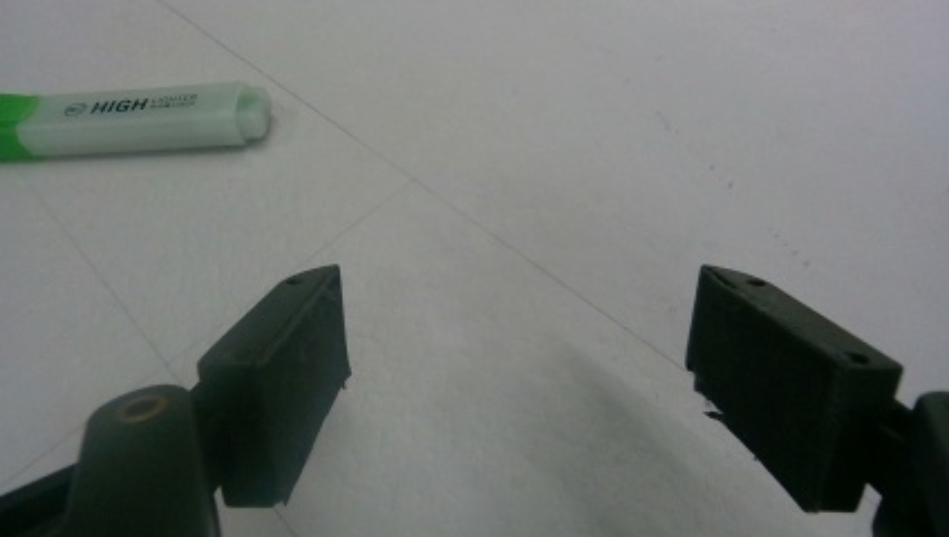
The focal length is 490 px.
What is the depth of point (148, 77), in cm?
20.5
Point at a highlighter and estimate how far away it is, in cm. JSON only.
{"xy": [135, 119], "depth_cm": 16.8}
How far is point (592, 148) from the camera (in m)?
0.18
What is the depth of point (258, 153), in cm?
17.8
